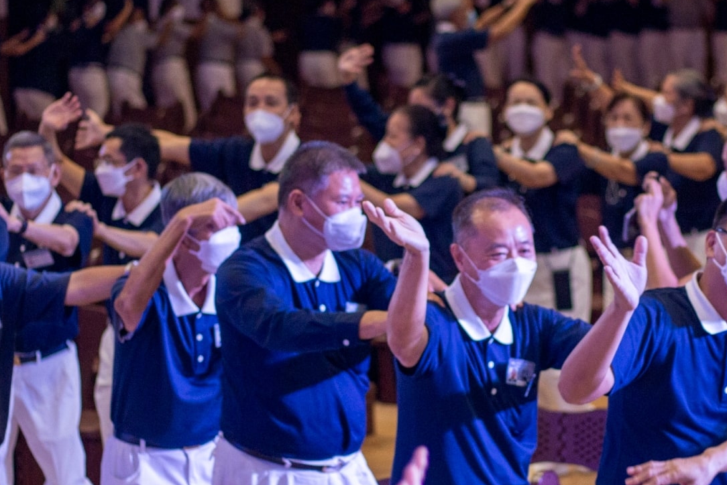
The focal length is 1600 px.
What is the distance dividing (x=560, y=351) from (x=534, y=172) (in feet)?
12.3

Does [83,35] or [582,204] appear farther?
[83,35]

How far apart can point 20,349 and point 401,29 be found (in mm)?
13848

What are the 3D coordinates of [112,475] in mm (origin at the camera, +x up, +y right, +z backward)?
(-718, -771, -4975)

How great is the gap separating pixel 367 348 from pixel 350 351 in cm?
6

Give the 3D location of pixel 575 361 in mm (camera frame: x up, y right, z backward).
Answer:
(-278, 495, -3726)

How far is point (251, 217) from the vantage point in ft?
21.5

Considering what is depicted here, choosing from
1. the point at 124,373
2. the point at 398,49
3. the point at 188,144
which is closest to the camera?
the point at 124,373

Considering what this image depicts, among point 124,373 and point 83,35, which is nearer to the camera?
point 124,373

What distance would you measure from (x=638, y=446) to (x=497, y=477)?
0.37 metres

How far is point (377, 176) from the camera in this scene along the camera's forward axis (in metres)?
7.56

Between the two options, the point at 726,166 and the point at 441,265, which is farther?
the point at 441,265

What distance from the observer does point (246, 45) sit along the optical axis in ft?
56.4

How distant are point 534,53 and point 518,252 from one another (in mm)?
16241

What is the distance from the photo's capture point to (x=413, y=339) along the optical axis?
384 centimetres

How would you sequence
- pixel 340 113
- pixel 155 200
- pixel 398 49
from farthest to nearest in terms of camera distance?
1. pixel 398 49
2. pixel 340 113
3. pixel 155 200

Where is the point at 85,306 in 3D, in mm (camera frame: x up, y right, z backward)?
(-306, -1329, -7769)

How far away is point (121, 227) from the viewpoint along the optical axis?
20.9ft

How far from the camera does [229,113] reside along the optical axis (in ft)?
46.7

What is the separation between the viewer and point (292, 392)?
14.2 ft

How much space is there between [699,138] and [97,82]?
32.7 ft

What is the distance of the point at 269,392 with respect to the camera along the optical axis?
14.2 ft

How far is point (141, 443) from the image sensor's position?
16.2ft
